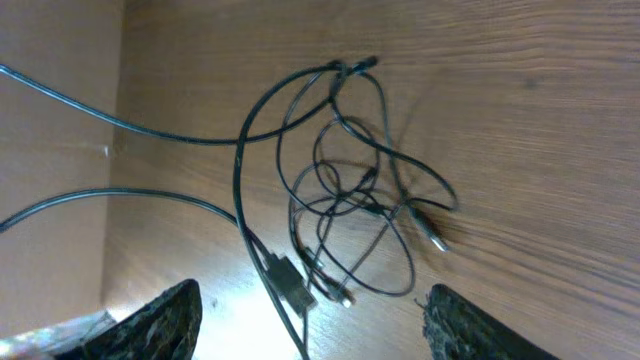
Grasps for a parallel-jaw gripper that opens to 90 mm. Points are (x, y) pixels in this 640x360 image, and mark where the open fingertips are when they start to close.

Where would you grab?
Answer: [[249, 225], [252, 176]]

